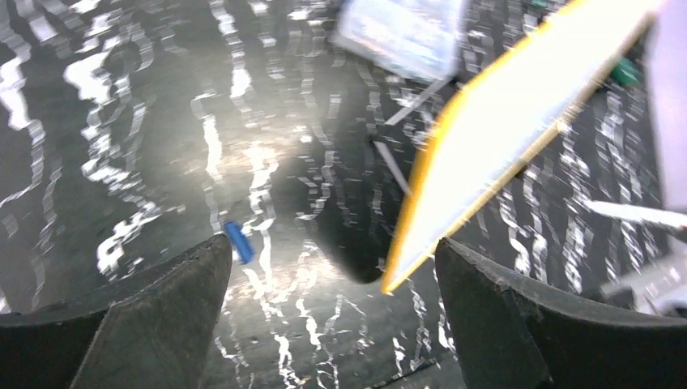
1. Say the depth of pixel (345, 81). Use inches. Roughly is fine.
15 inches
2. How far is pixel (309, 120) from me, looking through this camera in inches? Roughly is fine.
14 inches
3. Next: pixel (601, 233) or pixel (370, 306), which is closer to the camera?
pixel (370, 306)
